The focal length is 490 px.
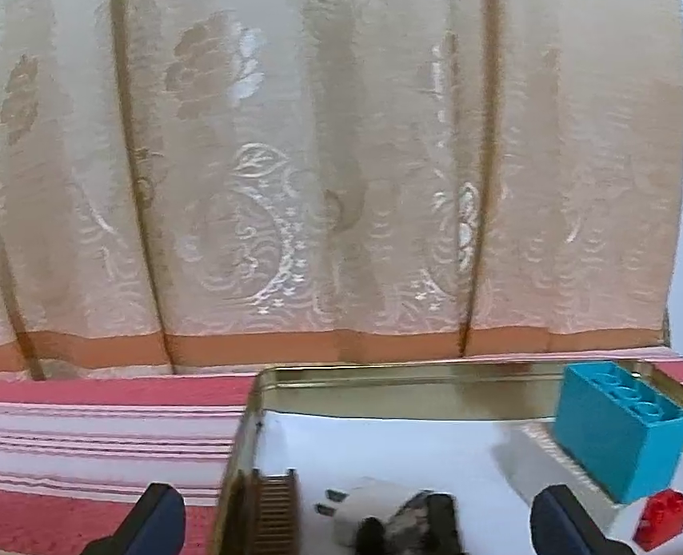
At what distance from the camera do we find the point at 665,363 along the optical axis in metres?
0.436

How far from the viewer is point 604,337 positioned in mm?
474

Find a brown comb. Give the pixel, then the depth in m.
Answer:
(275, 541), 0.197 m

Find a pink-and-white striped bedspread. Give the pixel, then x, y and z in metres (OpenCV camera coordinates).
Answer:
(31, 445), at (-0.234, 0.115, 0.298)

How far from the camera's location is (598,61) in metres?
0.377

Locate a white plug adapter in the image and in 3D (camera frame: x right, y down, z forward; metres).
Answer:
(363, 505), at (0.010, 0.107, 0.214)

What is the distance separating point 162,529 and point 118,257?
1.121ft

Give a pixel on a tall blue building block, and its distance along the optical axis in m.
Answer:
[619,437], 0.176 m

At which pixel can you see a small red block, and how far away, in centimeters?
[663,517], 18.6 centimeters

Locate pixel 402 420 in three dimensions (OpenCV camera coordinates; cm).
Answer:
(4.2, 9.7, 32.3)

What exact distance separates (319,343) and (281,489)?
21.1 cm

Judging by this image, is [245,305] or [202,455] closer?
[202,455]

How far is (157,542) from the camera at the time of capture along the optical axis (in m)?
0.085

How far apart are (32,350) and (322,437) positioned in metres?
0.328

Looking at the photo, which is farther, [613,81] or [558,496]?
[613,81]

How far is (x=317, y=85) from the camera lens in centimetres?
38.0

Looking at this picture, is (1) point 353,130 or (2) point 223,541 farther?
(1) point 353,130

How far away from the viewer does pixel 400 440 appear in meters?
0.303

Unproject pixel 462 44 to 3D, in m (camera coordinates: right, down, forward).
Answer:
(0.099, -0.201, 0.375)

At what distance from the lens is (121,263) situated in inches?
15.33

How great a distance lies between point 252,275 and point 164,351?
10.9 cm

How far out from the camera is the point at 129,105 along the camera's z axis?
14.88 inches
